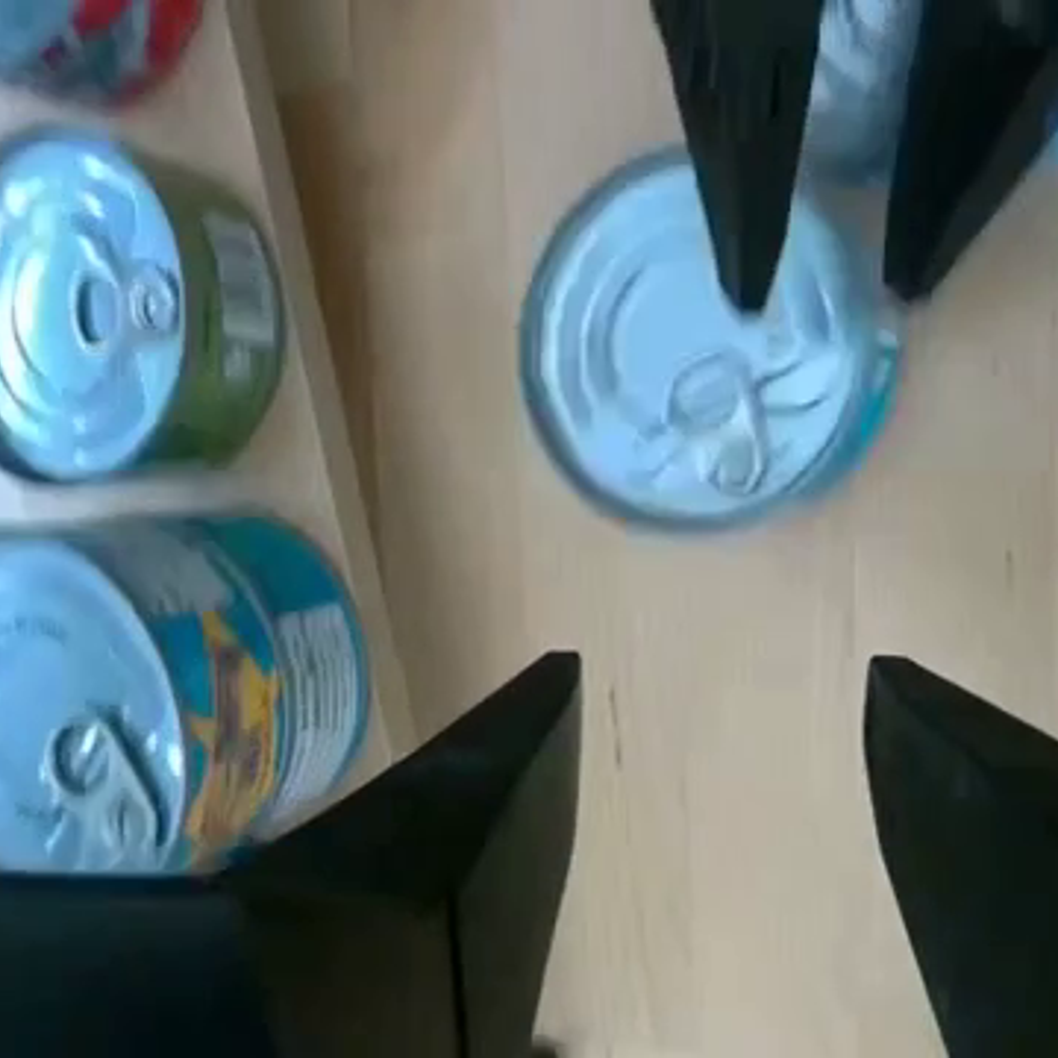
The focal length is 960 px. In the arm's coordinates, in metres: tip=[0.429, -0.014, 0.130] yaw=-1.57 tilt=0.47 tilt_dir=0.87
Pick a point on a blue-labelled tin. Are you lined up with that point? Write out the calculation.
Blue-labelled tin: pixel (709, 383)
Spot straight below the gripper: (877, 586)
Gap right in the image ≈ -0.030 m
Gap up in the image ≈ 0.047 m
Image right, in the arm's axes = (cos(yaw), sin(yaw)) = (cos(-1.57), sin(-1.57)) = (0.001, -1.000)
Image up, in the arm's axes = (-sin(yaw), cos(yaw)) = (1.000, 0.001)
Move = gap right × image right + gap up × image up = -0.030 × (0.001, -1.000) + 0.047 × (1.000, 0.001) = (0.047, 0.030) m
Target = tip + move = (0.429, -0.014) + (0.047, 0.030) = (0.476, 0.016) m
Distance to move = √(0.047² + 0.030²) = 0.056 m
Lined up (within 0.02 m)? 0.056 ≥ 0.02, so no
